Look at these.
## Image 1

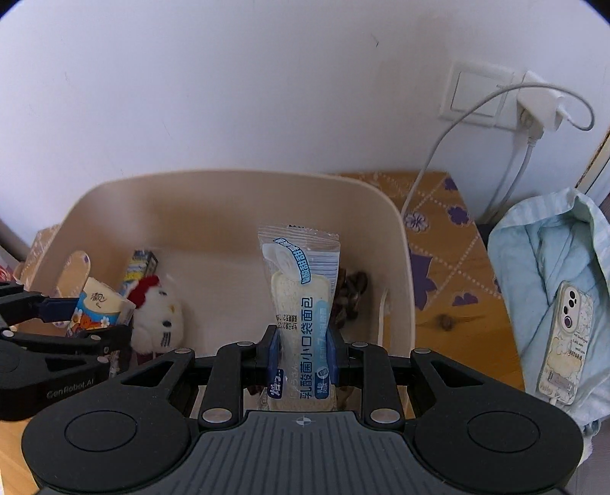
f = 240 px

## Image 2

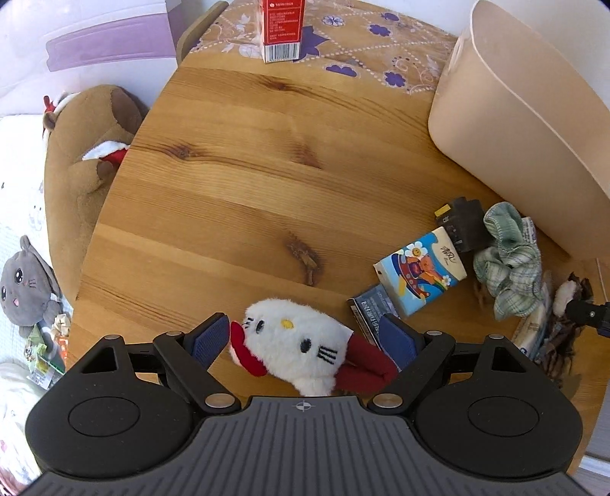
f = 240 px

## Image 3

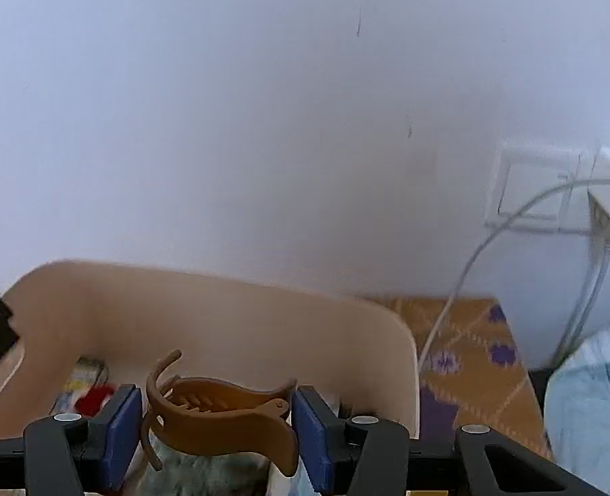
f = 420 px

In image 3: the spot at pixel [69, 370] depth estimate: 31.8 cm
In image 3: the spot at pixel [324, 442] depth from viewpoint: 9.2 cm
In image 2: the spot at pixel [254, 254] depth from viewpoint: 18.4 cm
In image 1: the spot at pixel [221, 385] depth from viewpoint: 6.5 cm
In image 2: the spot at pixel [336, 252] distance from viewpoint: 18.8 cm
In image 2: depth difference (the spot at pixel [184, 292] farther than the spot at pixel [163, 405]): 12.9 cm
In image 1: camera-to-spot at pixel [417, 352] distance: 8.5 cm
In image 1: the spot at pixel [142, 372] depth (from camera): 6.6 cm
